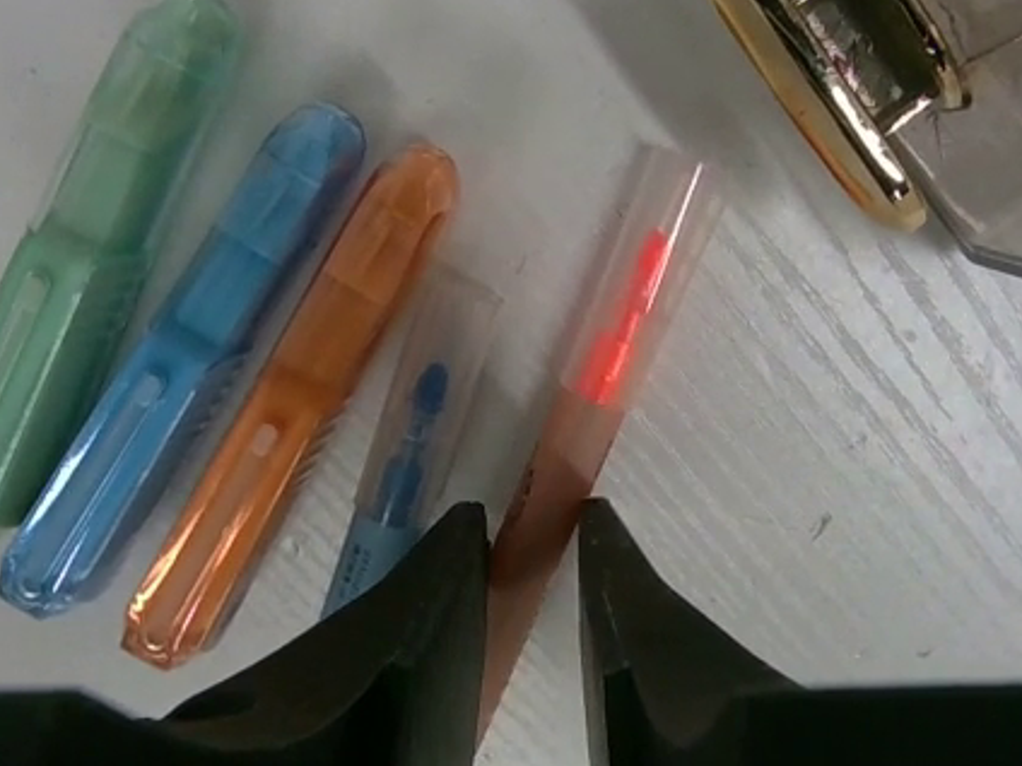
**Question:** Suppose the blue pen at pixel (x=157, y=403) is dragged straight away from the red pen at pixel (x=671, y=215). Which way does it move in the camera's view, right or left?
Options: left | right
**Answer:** left

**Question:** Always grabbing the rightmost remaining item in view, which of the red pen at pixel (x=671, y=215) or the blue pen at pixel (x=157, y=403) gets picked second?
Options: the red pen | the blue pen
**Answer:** the blue pen

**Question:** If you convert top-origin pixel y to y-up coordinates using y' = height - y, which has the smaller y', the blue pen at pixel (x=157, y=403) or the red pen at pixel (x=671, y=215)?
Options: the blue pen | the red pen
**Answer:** the blue pen

